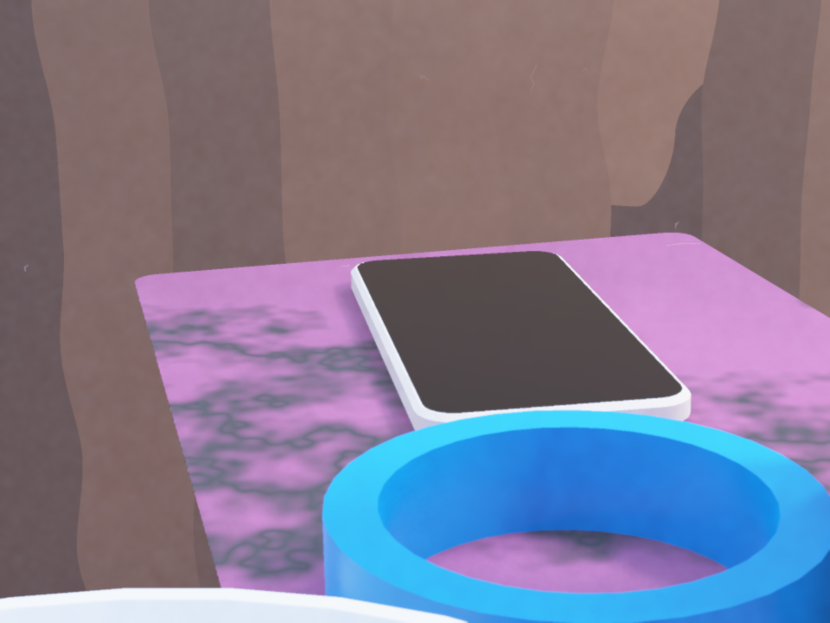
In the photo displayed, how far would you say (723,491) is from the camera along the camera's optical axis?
325 mm

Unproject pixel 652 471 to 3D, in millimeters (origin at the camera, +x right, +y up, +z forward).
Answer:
(50, -34, 337)

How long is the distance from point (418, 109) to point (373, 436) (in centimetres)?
28.5

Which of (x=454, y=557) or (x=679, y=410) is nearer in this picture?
(x=454, y=557)

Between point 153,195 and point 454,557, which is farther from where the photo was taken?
point 153,195

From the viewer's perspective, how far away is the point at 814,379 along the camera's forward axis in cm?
43.5

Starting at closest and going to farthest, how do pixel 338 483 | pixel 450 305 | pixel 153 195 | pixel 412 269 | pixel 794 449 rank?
pixel 338 483 → pixel 794 449 → pixel 450 305 → pixel 412 269 → pixel 153 195

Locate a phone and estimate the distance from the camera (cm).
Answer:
(507, 339), 44.7 cm

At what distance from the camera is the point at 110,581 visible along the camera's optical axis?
0.697 m

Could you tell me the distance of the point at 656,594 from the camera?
267mm

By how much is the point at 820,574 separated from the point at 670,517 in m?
0.061

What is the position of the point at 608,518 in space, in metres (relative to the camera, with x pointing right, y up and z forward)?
(0.042, -0.045, 0.344)

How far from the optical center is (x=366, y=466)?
1.052 feet

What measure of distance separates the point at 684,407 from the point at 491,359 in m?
0.056

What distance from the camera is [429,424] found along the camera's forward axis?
394mm

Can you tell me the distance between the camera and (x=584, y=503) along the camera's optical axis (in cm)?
34.4

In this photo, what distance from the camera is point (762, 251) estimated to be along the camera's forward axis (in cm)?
71.1

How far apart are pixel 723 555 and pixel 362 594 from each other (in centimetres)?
8.8
